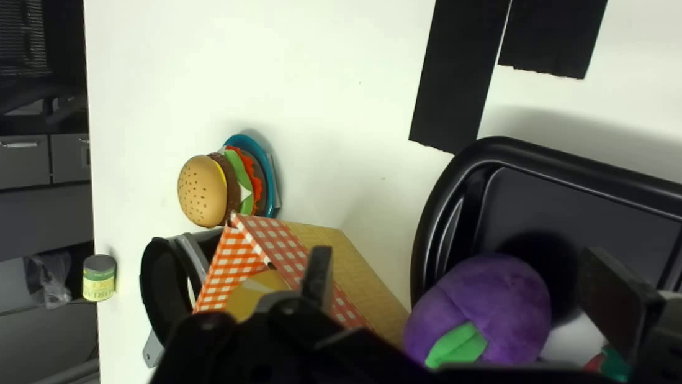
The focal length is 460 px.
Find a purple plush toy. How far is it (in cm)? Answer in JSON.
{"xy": [480, 317], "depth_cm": 22.2}
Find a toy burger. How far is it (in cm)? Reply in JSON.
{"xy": [227, 178], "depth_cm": 38.7}
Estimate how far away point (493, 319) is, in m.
0.220
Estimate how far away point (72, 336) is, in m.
2.660
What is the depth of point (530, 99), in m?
0.254
